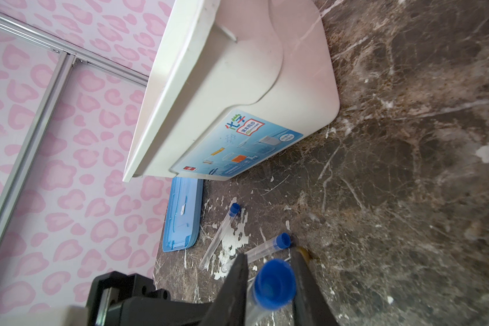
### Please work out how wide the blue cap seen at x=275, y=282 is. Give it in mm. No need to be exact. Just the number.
19

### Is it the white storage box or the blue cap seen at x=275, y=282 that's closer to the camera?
blue cap

